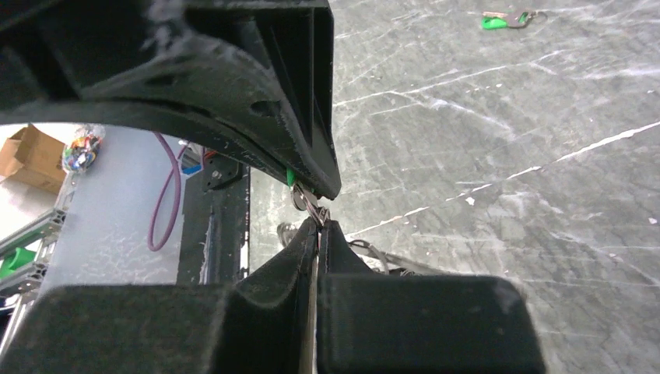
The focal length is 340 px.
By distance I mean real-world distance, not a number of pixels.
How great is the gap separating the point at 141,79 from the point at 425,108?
353 mm

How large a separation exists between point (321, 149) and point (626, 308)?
0.23m

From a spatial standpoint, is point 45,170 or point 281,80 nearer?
point 281,80

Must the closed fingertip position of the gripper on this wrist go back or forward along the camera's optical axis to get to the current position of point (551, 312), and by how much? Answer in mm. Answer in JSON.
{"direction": "forward", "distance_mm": 88}

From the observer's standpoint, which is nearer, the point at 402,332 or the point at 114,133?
the point at 402,332

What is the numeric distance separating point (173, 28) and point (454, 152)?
316 millimetres

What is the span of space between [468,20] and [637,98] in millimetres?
198

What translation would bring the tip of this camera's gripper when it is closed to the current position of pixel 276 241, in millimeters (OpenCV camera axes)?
(-63, 47, 243)

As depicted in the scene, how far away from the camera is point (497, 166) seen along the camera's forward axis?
30.3 cm

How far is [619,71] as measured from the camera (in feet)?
0.94

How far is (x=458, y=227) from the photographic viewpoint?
29.6cm

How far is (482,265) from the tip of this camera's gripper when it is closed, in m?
0.18

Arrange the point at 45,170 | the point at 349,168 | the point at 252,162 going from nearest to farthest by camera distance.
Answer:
1. the point at 252,162
2. the point at 349,168
3. the point at 45,170

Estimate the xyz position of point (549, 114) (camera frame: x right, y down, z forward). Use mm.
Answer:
(192, -64, 300)

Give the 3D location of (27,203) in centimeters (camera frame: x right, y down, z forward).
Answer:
(-204.4, 12.1, 221.3)

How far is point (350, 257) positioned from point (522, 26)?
37.3 cm

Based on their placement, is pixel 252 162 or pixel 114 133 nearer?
pixel 252 162

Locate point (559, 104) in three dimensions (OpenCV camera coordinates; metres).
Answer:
(0.200, -0.072, 0.300)

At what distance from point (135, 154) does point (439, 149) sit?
612 mm

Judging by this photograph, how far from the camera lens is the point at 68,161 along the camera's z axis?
0.78 metres

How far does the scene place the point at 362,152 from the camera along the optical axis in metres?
0.39

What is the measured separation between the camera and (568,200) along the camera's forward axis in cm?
26.3

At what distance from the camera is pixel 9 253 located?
2.434 ft

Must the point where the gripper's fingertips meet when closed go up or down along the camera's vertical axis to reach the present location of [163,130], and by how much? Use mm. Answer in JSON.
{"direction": "up", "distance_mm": 33}

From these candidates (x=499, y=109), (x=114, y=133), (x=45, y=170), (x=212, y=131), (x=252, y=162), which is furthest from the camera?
(x=45, y=170)

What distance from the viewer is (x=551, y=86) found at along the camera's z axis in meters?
0.31

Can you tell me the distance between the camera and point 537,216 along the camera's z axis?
0.883 ft
